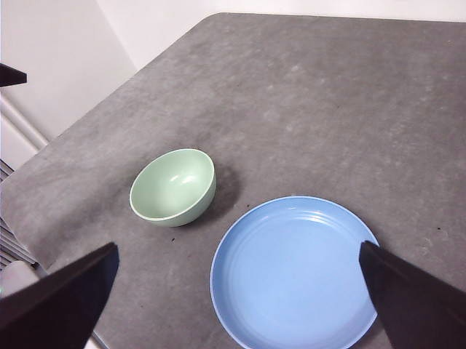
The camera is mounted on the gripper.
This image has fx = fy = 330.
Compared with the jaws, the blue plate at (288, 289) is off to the right.
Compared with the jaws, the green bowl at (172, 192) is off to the left.
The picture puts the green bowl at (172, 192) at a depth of 545 millimetres.
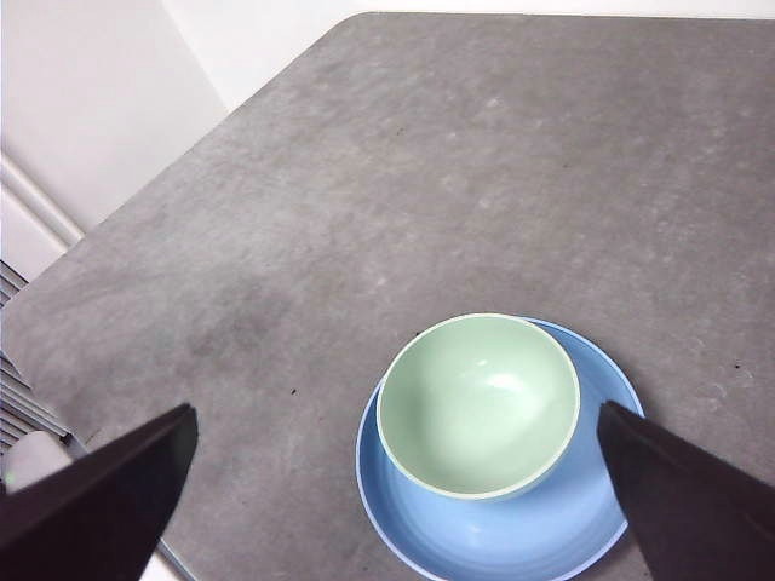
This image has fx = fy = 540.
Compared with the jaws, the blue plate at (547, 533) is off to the right.
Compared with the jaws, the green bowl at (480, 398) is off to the right.
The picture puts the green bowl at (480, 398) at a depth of 416 millimetres.
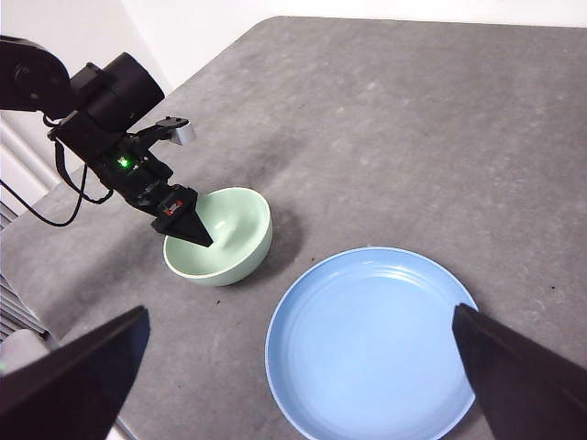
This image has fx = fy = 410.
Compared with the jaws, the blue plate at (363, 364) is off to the right.
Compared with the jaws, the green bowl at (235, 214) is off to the left.
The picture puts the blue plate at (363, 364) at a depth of 382 millimetres.
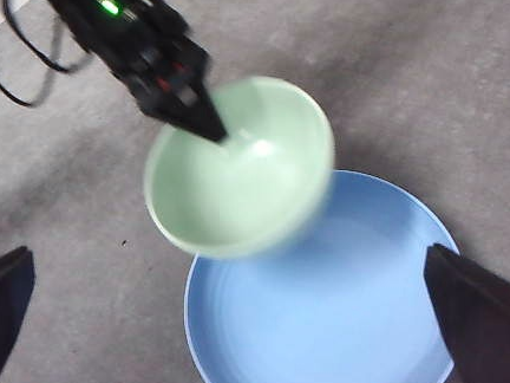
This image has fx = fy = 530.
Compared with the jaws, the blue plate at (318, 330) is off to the right.
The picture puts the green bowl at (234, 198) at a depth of 401 millimetres.
